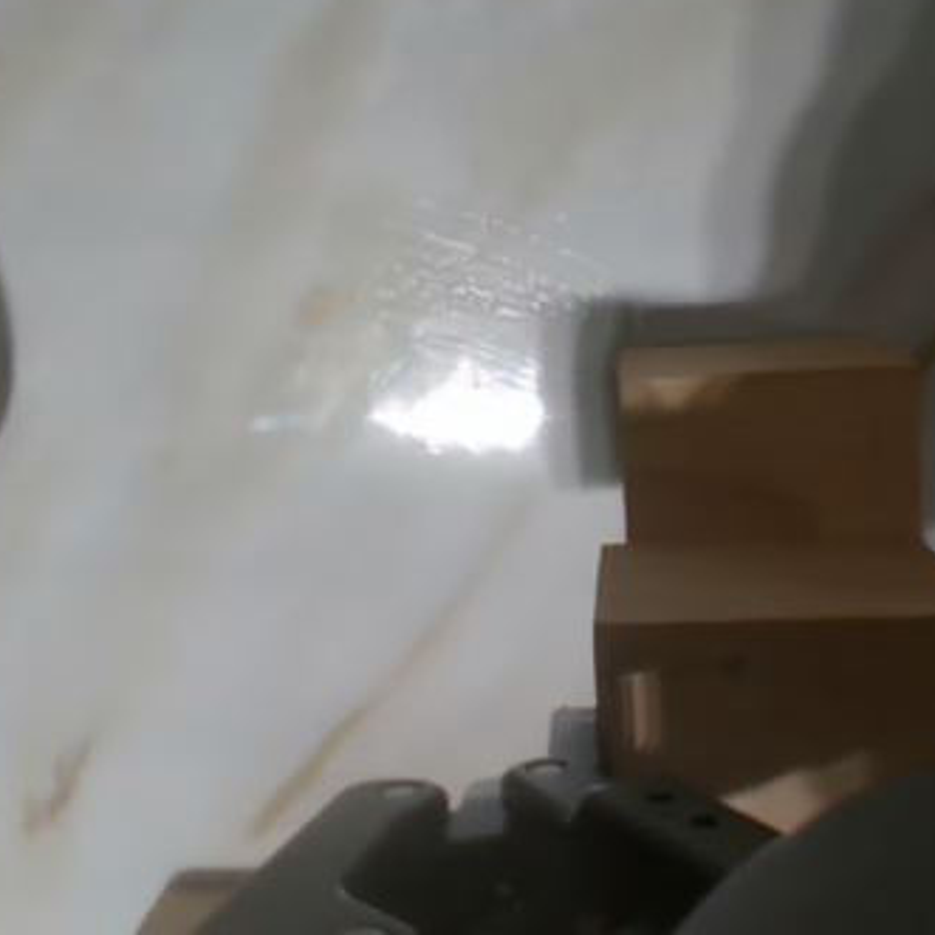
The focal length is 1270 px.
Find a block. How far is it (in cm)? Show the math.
Position in the image: (769, 425)
Edge pixels: (619, 444), (916, 439)
Size in the image = √((916 − 619)² + (444 − 439)²) = 297 px
Physical size ≈ 5.9 cm
Depth = focal length × physical size / size in the image = 1270 × 5.9 / 297 = 25.2 cm
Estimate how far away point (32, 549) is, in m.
0.330
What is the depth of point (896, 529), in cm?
25.6
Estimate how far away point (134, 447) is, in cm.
32.4
